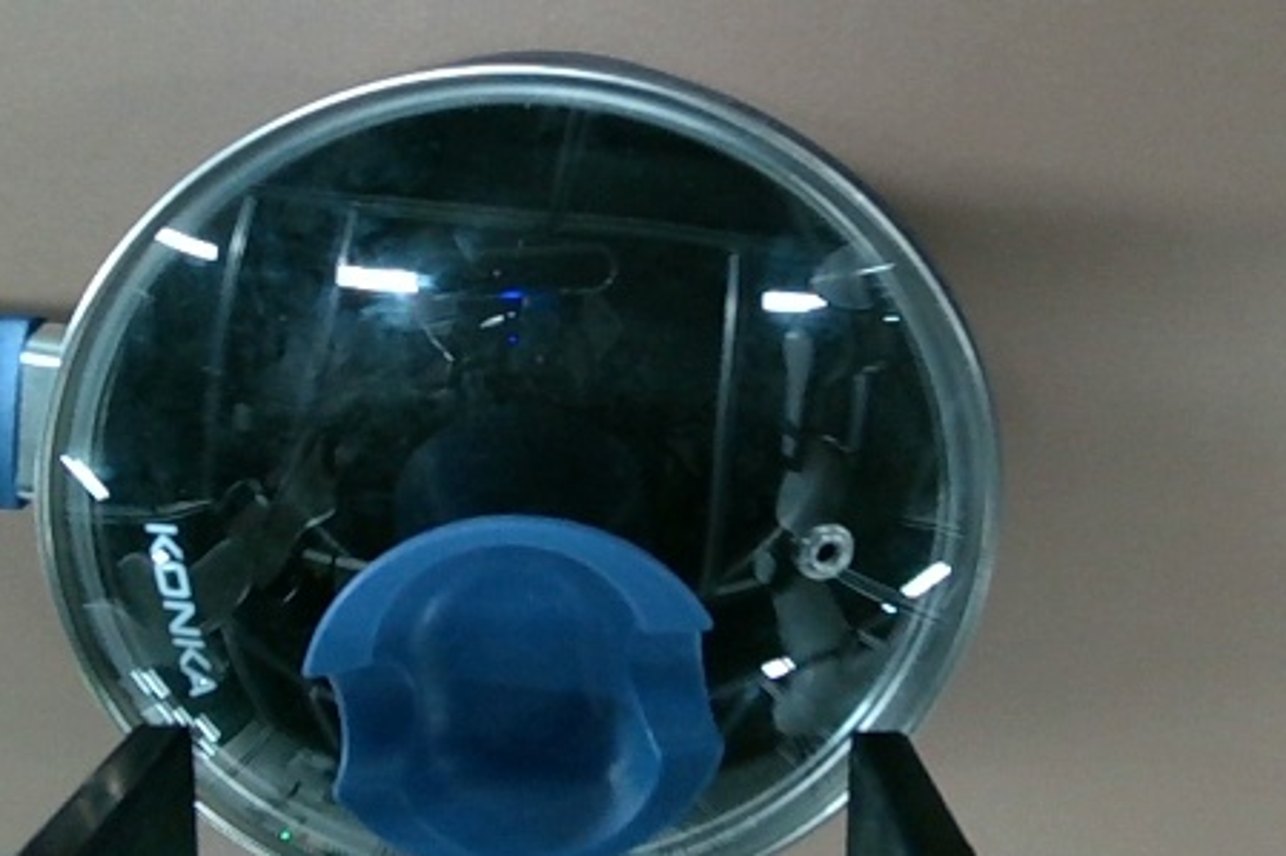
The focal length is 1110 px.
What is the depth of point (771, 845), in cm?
20.7
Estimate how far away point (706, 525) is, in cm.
20.1
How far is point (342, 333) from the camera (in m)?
0.192
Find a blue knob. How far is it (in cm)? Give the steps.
Pixel: (511, 697)
Opposite edges: (339, 718), (703, 675)
Apparent size = √((703 - 339)² + (718 - 675)²) = 367 px
Actual size ≈ 5.2 cm
Distance from the camera = focal length × actual size / apparent size = 1110 × 5.2 / 367 = 15.7 cm
